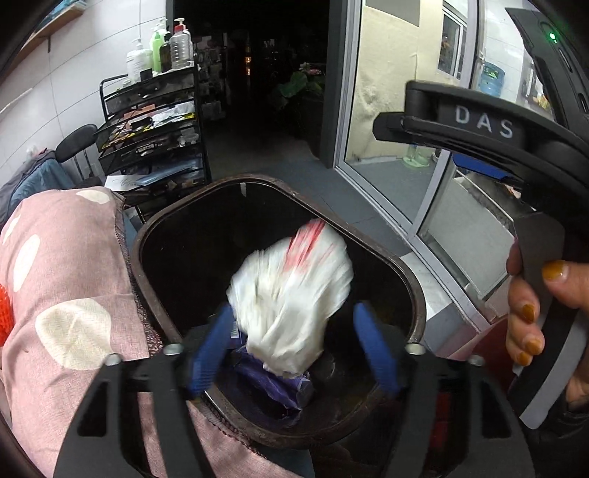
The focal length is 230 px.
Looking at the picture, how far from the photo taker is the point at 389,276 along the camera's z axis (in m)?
0.221

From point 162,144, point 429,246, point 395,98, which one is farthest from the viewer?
point 395,98

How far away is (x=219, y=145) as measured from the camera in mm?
2010

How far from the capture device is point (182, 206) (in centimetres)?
26.1

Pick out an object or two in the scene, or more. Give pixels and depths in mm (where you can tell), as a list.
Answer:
- crumpled paper wrapper (290, 305)
- dark trash bin (416, 290): 193 mm
- pink dotted cloth (66, 265)

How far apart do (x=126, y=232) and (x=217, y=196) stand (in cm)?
19.1

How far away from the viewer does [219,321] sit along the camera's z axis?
93 mm

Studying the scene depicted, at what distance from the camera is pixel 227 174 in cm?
157.2

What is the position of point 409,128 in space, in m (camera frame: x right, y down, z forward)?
(0.041, -0.043, 0.066)

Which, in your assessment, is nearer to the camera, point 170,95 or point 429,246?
point 170,95

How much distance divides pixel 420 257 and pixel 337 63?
126.0 centimetres

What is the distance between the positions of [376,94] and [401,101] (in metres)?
0.284

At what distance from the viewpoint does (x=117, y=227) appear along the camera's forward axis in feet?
0.859

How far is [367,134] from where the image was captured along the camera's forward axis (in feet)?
4.822

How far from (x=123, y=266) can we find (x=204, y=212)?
132mm

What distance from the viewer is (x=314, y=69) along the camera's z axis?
1.732m

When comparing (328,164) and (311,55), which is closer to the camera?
(328,164)

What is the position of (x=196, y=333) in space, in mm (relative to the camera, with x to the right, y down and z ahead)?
(-41, 36, 83)
